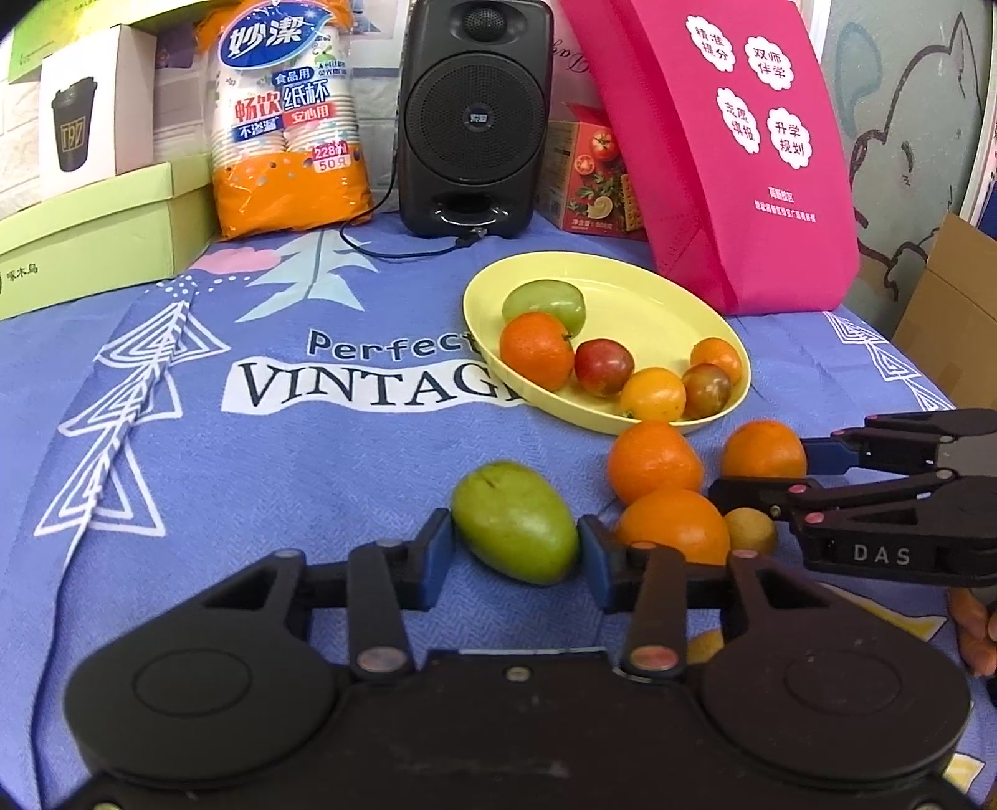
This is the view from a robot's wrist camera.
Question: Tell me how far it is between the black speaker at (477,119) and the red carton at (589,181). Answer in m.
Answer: around 0.128 m

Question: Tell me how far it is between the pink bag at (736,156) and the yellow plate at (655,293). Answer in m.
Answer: around 0.164 m

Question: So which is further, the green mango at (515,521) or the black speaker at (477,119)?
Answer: the black speaker

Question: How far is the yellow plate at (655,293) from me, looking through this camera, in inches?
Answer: around 13.4 in

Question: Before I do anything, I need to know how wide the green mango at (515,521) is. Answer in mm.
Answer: around 46 mm

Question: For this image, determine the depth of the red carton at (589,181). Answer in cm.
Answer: around 40.3 cm

